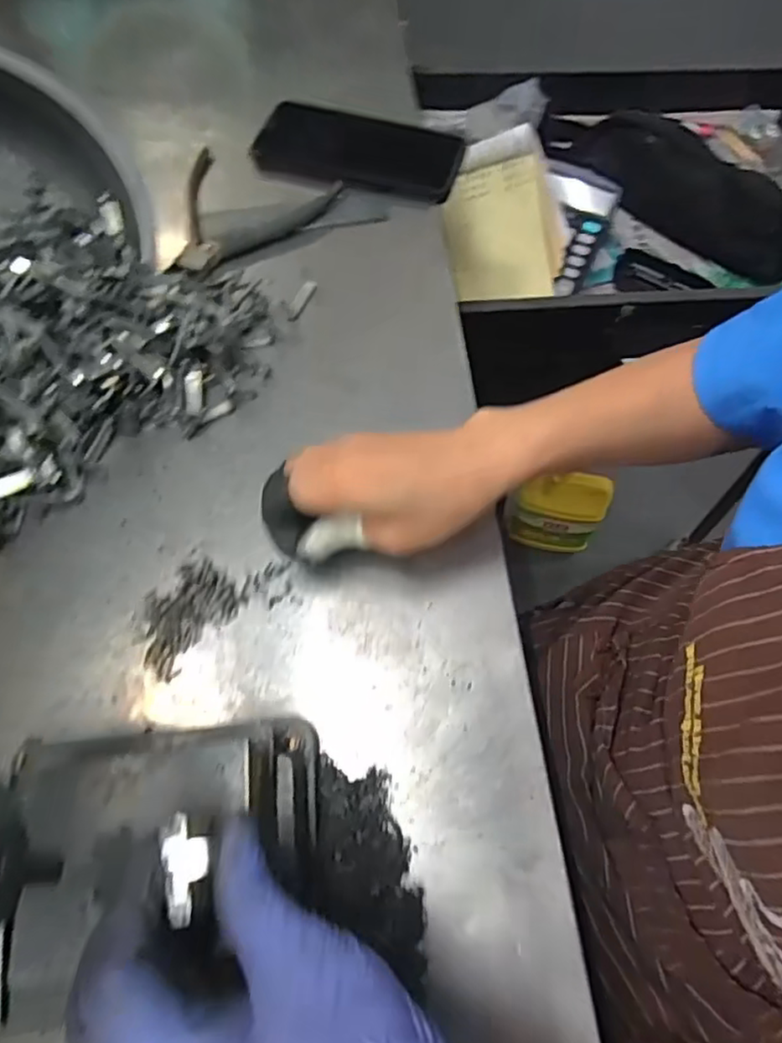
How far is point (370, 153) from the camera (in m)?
0.497
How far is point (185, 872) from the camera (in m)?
0.201
